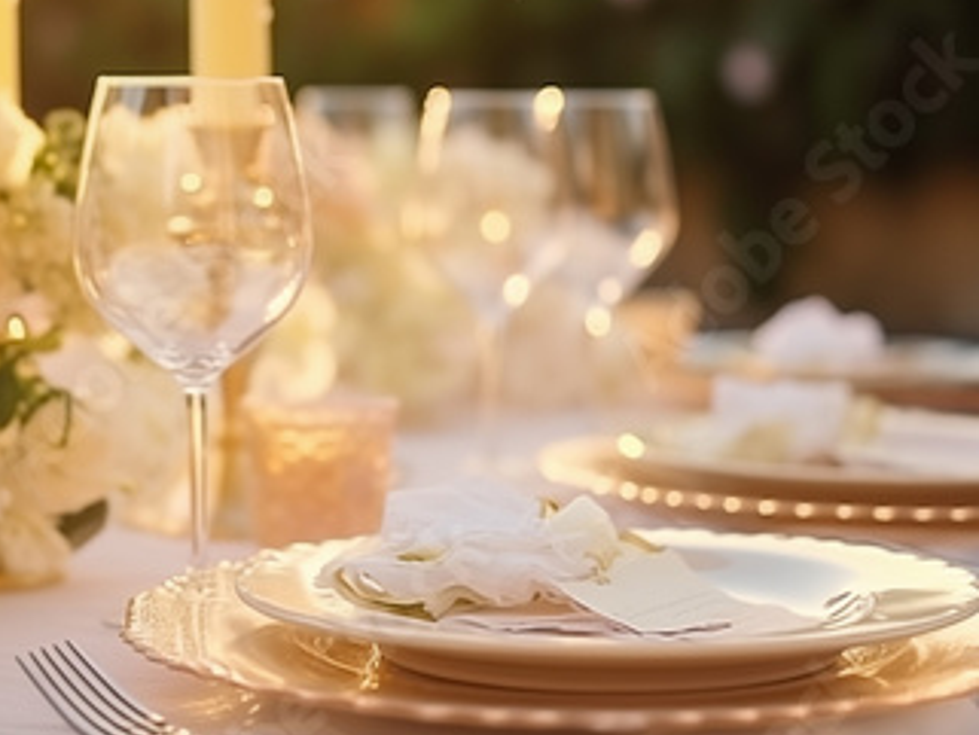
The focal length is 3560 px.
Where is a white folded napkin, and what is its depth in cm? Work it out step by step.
Pixel: (535, 571)
Edges: (327, 565), (809, 620)
Apparent size = sqrt((809 - 327)**2 + (620 - 565)**2) = 485 px
Actual size ~ 17.7 cm
Distance = focal length * actual size / apparent size = 3560 * 17.7 / 485 = 129.9 cm
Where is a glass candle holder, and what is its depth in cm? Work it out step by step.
Pixel: (318, 468)
Edges: (251, 529), (391, 397)
Apparent size = sqrt((391 - 251)**2 + (529 - 397)**2) = 192 px
Actual size ~ 8.9 cm
Distance = focal length * actual size / apparent size = 3560 * 8.9 / 192 = 165.0 cm
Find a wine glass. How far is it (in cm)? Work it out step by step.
Pixel: (190, 230)
Edges: (190, 77), (196, 565)
Apparent size = sqrt((196 - 190)**2 + (565 - 77)**2) = 488 px
Actual size ~ 19.7 cm
Distance = focal length * actual size / apparent size = 3560 * 19.7 / 488 = 143.7 cm
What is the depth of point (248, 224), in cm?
144.4
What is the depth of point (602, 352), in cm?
220.7
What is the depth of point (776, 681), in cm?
127.4
